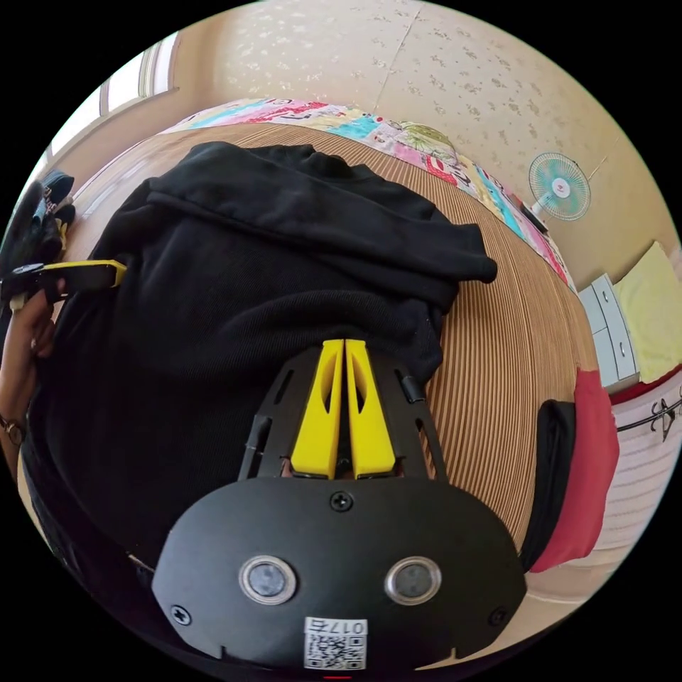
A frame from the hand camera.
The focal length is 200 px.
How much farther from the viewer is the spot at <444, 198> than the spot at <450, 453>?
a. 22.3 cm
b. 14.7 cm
a. 22.3 cm

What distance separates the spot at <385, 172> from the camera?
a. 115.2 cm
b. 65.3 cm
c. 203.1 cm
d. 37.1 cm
d. 37.1 cm

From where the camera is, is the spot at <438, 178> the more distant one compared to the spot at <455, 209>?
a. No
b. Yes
b. Yes

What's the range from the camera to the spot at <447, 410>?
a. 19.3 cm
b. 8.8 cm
a. 19.3 cm

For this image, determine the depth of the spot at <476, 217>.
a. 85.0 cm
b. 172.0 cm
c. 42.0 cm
c. 42.0 cm

